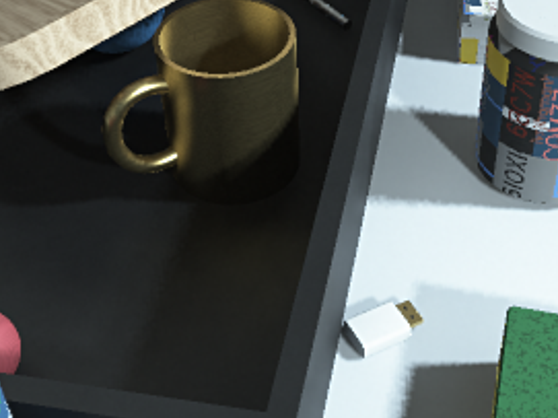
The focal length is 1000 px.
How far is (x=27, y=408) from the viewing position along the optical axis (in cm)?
37.7

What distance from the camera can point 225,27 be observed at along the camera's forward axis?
551mm

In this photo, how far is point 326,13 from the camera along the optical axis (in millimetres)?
673

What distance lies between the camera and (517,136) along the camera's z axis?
51.4 centimetres

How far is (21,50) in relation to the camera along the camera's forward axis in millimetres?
474

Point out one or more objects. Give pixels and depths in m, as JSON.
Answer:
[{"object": "mug", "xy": [221, 114], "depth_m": 0.504}, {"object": "jar", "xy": [556, 83], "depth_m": 0.481}, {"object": "plug", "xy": [381, 326], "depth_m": 0.476}]
